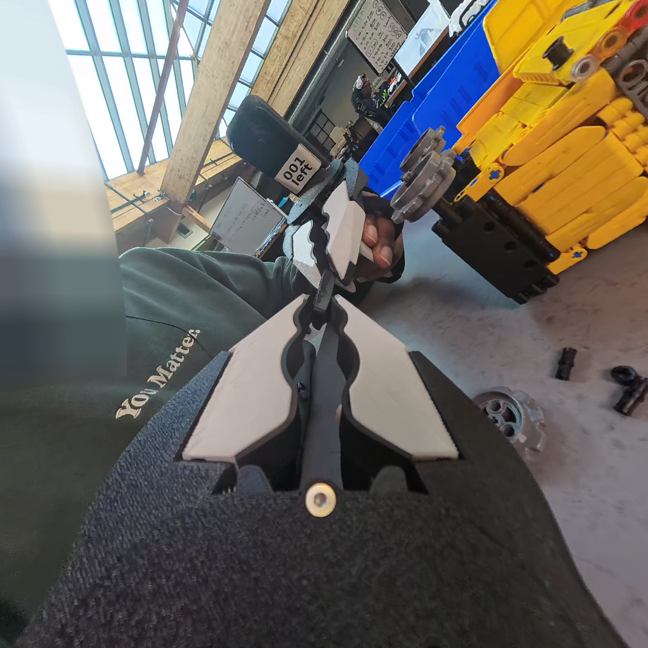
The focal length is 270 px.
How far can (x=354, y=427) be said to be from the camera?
0.070m

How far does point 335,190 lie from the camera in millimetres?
219

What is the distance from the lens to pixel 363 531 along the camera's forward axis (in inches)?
1.86

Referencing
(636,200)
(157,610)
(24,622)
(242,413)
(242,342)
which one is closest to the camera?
(157,610)

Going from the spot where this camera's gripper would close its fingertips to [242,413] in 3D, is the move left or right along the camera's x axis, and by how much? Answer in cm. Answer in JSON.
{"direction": "left", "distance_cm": 2.2}

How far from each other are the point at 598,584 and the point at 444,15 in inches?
122.84

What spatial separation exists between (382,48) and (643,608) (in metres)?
2.522

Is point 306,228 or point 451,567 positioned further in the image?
point 306,228

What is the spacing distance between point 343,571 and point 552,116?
17.2 cm

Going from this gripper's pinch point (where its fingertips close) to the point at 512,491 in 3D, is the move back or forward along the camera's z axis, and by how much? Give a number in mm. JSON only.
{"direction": "back", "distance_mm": 96}

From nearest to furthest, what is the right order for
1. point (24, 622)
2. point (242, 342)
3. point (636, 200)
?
point (242, 342)
point (636, 200)
point (24, 622)

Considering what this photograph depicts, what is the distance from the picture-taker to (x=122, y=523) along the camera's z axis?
0.052m

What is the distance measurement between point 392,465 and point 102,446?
0.784 feet

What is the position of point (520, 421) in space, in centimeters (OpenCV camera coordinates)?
(8.9, 4.4, 12.3)

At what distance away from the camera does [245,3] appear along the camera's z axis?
358.9cm

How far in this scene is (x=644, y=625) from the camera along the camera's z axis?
0.253ft

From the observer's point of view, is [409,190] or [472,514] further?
[409,190]

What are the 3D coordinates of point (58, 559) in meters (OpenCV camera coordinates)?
(-0.170, 0.151, 0.174)

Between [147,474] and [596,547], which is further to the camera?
[596,547]

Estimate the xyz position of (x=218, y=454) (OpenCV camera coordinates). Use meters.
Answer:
(-0.024, 0.030, 0.063)

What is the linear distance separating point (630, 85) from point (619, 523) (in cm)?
15.9

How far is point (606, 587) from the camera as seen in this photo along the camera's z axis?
8.6cm

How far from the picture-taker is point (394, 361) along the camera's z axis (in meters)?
0.091

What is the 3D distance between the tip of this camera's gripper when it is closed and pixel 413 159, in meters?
0.123

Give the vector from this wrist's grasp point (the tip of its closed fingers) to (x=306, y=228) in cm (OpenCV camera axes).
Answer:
(-1.5, -6.5, 7.5)

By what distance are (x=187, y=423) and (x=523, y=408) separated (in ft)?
0.452

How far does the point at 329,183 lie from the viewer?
0.742 feet
